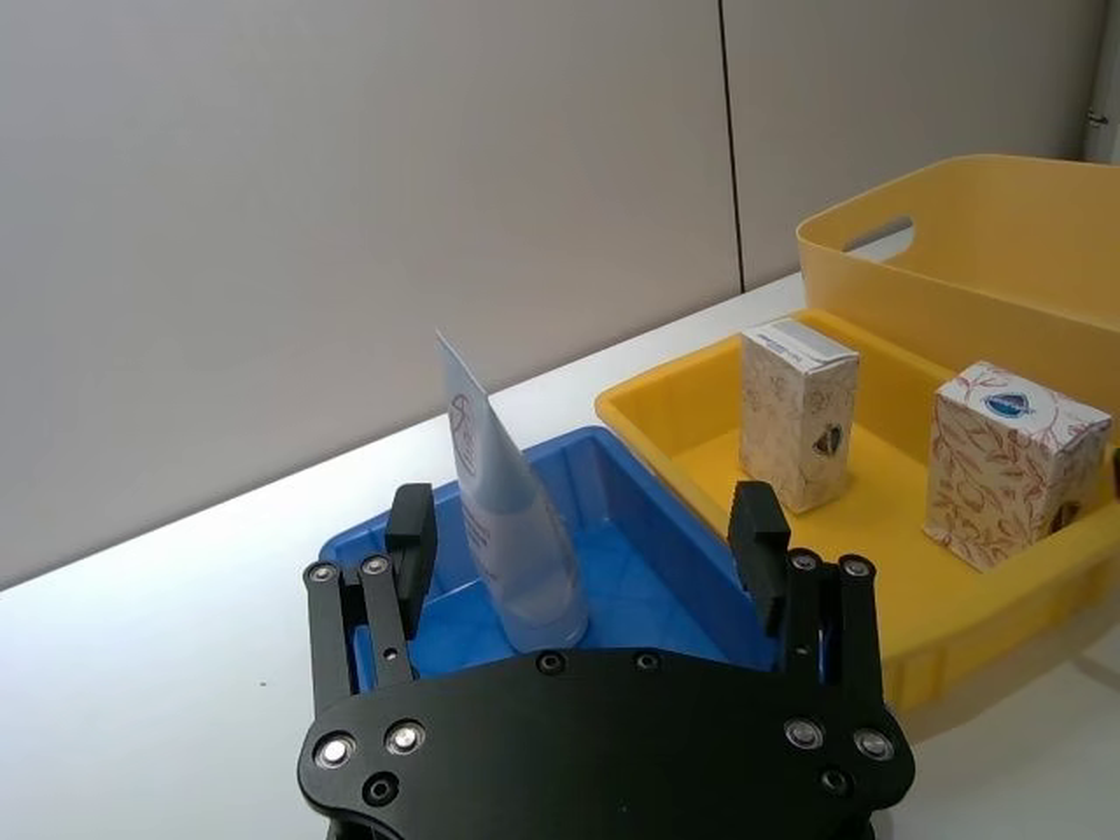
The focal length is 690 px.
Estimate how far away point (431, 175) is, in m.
0.477
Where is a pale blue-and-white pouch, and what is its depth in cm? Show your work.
Pixel: (508, 511)
Opposite edges: (462, 509), (536, 477)
Size in pixels = sqrt((536 - 462)^2 + (509 - 477)^2) = 81 px
Physical size: about 3.6 cm
Distance = focal length * physical size / size in pixels = 690 * 3.6 / 81 = 30.7 cm
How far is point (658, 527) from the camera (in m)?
0.364
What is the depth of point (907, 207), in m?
0.539
